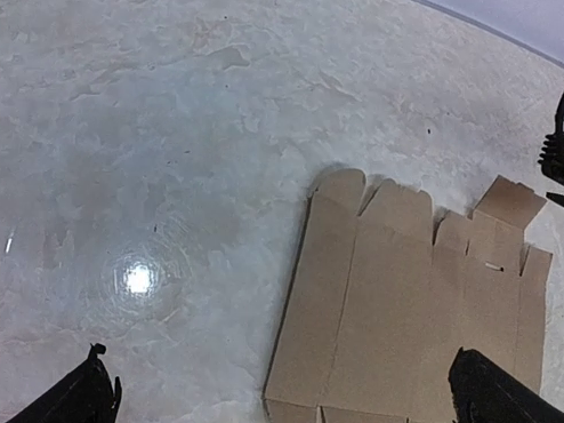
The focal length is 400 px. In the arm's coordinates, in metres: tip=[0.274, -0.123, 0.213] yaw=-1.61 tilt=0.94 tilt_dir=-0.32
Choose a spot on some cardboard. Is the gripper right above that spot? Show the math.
Cardboard: pixel (385, 303)
Going straight down, the gripper lands at: (182, 363)
Gap right in the picture: about 0.178 m
Gap up in the picture: about 0.048 m
Picture right, in the arm's axes = (cos(yaw), sin(yaw)) = (cos(-1.61), sin(-1.61)) = (-0.039, -0.999)
Picture up, in the arm's axes = (-sin(yaw), cos(yaw)) = (0.999, -0.039)
Move = gap right * picture right + gap up * picture up = 0.178 * (-0.039, -0.999) + 0.048 * (0.999, -0.039) = (0.041, -0.180) m
New position = tip + move = (0.274, -0.123) + (0.041, -0.180) = (0.315, -0.303) m
Distance to move = sqrt(0.041^2 + (-0.180)^2) = 0.185 m
Lined up (within 0.02 m)? 0.185 >= 0.02, so no
